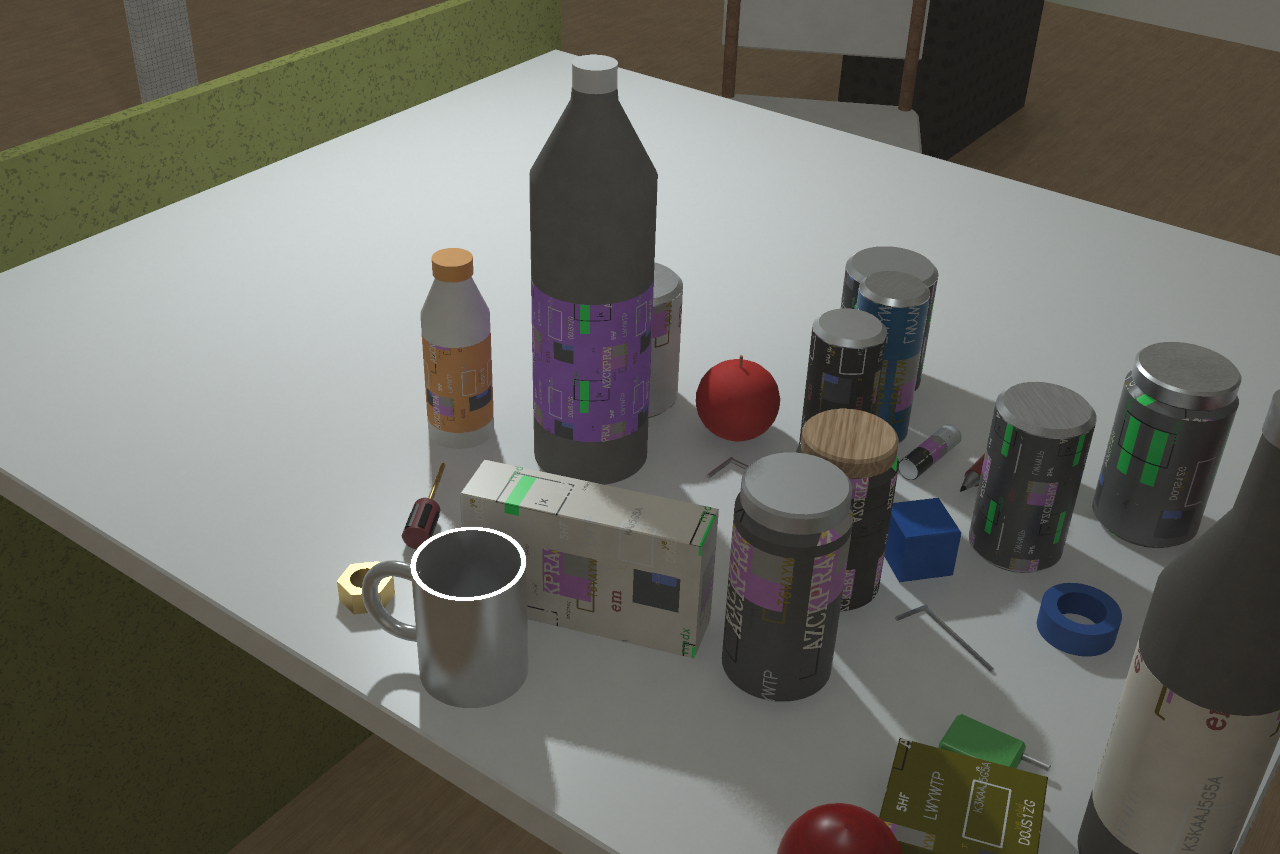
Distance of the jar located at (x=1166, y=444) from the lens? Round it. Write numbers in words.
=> ninety-five centimetres
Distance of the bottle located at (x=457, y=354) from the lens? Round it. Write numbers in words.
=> one hundred three centimetres
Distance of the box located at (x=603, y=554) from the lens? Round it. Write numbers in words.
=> eighty-seven centimetres
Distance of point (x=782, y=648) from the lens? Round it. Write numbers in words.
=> eighty-three centimetres
